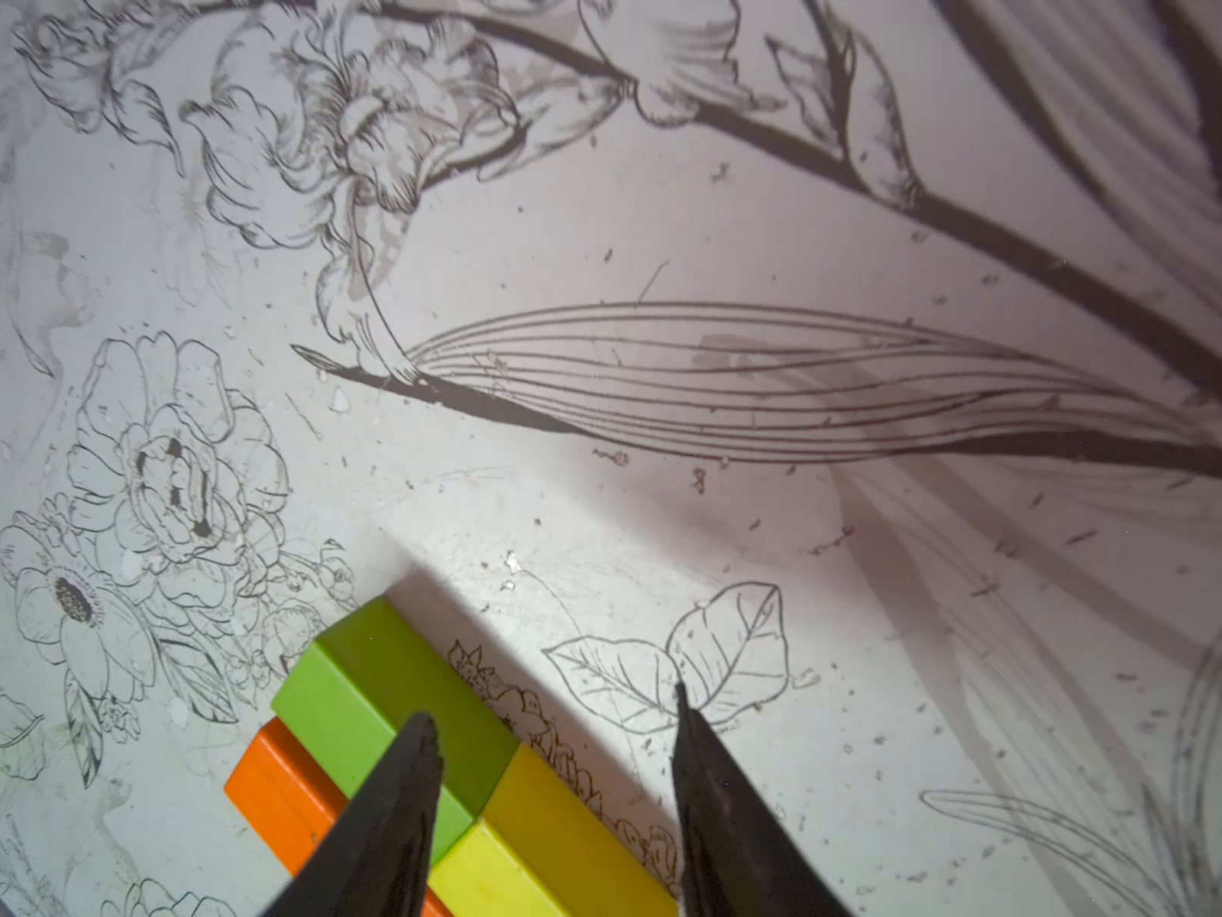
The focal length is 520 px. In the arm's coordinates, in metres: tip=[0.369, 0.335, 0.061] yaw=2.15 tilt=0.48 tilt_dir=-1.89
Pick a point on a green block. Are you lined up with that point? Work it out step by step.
Green block: pixel (369, 673)
Spot straight below the gripper: (610, 628)
Gap right in the image ~ -0.061 m
Gap up in the image ~ -0.011 m
Image right, in the arm's axes = (cos(yaw), sin(yaw)) = (cos(2.15), sin(2.15)) = (-0.547, 0.837)
Image up, in the arm's axes = (-sin(yaw), cos(yaw)) = (-0.837, -0.547)
Move = gap right * image right + gap up * image up = -0.061 * (-0.547, 0.837) + (-0.011) * (-0.837, -0.547) = (0.043, -0.045) m
Target = tip + move = (0.369, 0.335) + (0.043, -0.045) = (0.412, 0.290) m
Length of the move = sqrt(0.043**2 + (-0.045)**2) = 0.062 m
Lined up (within 0.02 m)? 0.062 >= 0.02, so no
